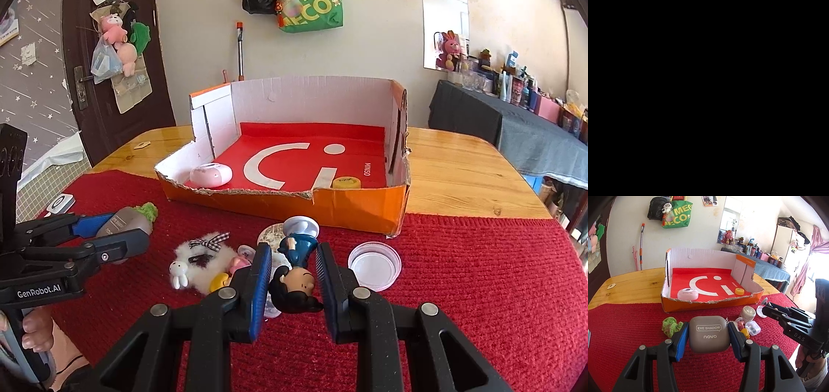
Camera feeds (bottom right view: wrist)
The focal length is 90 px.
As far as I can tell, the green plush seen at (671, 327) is 137mm from the camera.
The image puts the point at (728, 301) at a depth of 204mm.
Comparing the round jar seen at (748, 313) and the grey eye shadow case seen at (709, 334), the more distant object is the round jar.
